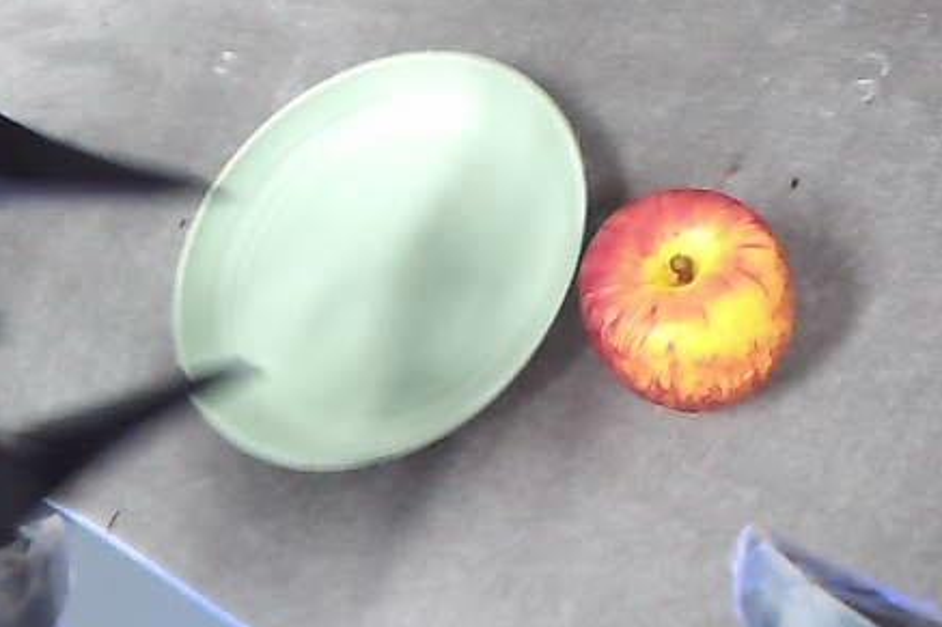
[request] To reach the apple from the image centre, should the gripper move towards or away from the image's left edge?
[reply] away from
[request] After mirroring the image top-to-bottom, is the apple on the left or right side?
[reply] right
